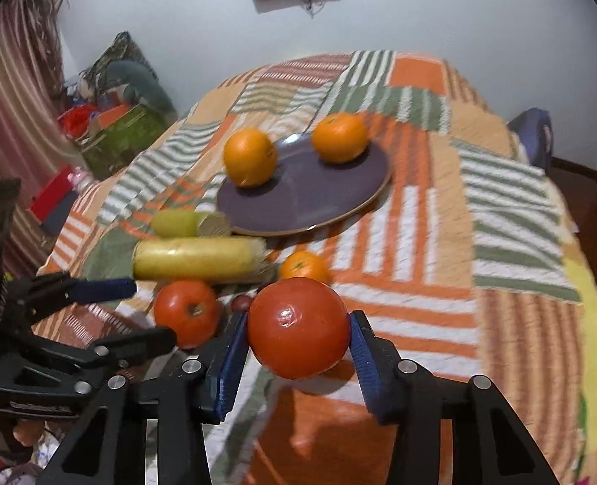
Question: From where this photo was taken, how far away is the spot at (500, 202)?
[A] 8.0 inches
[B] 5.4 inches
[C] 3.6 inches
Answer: [A]

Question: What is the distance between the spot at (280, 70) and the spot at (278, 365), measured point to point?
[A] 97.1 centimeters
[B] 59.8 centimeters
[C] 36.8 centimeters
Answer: [B]

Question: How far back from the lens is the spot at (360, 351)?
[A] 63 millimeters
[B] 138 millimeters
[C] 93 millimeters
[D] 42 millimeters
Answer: [C]

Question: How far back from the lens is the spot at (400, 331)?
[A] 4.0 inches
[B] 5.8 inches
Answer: [B]

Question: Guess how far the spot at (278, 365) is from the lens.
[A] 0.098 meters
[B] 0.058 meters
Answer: [A]

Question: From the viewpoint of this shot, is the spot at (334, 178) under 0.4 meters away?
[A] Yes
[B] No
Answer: [A]

